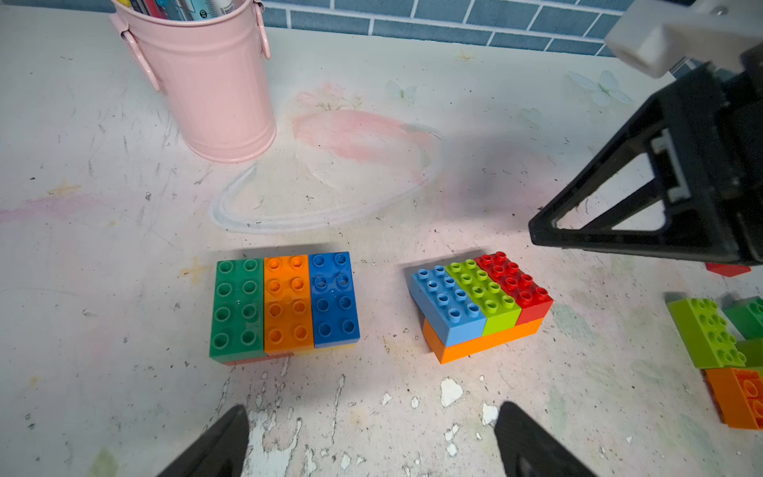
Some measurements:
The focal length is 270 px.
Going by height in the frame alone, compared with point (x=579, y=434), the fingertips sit higher.
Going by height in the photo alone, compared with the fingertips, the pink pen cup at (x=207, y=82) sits higher.
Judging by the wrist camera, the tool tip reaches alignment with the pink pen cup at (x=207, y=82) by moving up.
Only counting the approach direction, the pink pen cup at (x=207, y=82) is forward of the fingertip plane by 17.9 cm.
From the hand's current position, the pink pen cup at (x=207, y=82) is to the left.
